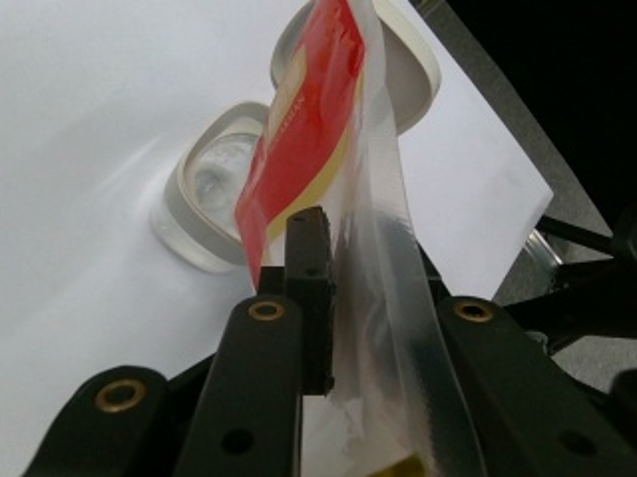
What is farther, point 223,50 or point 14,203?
point 223,50

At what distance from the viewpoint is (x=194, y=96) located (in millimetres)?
318

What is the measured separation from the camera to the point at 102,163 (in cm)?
28.0

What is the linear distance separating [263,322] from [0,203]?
0.841ft

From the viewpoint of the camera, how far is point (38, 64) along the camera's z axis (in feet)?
0.890

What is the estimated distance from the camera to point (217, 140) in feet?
0.771

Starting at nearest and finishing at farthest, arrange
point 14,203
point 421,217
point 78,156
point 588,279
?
point 14,203 < point 78,156 < point 421,217 < point 588,279

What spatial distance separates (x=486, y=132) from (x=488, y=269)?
0.144 meters

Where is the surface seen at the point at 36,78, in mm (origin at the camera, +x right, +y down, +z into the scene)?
(-182, -104, 269)

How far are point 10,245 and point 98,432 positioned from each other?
0.828 feet

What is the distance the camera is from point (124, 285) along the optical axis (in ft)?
0.903

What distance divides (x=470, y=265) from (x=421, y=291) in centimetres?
36.8

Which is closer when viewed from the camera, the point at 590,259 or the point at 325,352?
the point at 325,352

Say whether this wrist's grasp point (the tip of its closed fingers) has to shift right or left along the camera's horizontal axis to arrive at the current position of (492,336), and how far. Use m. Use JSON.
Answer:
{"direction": "right", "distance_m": 0.023}

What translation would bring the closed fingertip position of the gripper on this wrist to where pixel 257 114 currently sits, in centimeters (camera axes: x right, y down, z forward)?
(-3.8, -6.9, 12.1)

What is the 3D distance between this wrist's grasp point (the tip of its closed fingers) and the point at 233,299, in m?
0.211

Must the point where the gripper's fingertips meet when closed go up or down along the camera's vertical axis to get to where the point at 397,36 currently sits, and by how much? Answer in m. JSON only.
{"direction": "up", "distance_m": 0.084}

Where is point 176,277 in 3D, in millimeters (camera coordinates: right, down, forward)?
(-98, 27, 292)

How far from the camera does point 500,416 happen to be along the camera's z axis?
5.5 cm

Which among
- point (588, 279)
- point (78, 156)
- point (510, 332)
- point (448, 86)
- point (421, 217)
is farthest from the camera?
point (588, 279)

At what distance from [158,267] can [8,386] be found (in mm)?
107

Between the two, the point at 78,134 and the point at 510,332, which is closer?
the point at 510,332

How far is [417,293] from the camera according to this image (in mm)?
77

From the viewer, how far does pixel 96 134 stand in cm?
28.1

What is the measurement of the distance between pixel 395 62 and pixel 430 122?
25.5 centimetres

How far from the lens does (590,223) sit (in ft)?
5.165

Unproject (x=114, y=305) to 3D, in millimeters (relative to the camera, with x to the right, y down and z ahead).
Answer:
(-131, 43, 271)
